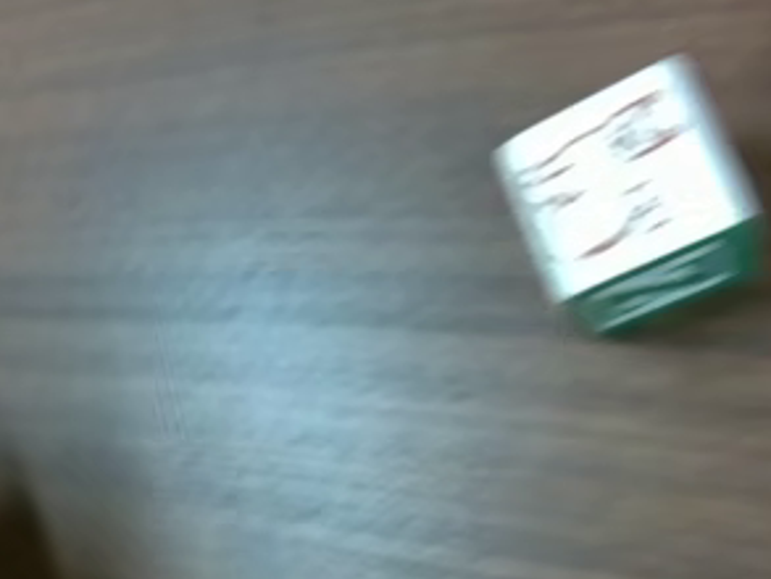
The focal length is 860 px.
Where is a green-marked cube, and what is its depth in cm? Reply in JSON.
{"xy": [632, 201], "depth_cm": 13.4}
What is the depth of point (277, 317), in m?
0.20
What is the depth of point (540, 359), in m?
0.17
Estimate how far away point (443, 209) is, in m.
0.18
